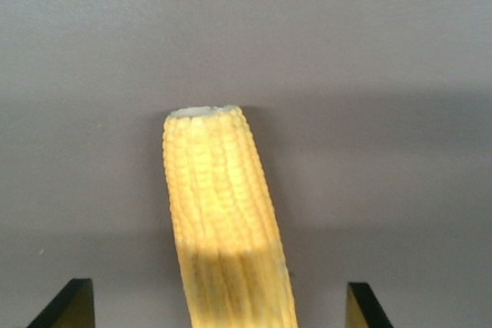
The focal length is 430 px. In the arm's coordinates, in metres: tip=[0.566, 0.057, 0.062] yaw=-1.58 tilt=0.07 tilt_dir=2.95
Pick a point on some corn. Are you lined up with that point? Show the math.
Corn: pixel (227, 257)
Going straight down, the gripper lands at: (226, 266)
Gap right in the image: about 0.001 m
Gap up in the image: about 0.004 m
Image right, in the arm's axes = (cos(yaw), sin(yaw)) = (cos(-1.58), sin(-1.58)) = (-0.009, -1.000)
Image up, in the arm's axes = (-sin(yaw), cos(yaw)) = (1.000, -0.009)
Move = gap right * image right + gap up * image up = 0.001 * (-0.009, -1.000) + 0.004 * (1.000, -0.009) = (0.004, -0.001) m
Goal = tip + move = (0.566, 0.057) + (0.004, -0.001) = (0.570, 0.056) m
Length of the move = sqrt(0.004^2 + (-0.001)^2) = 0.004 m
Lined up (within 0.02 m)? 0.004 < 0.02, so yes
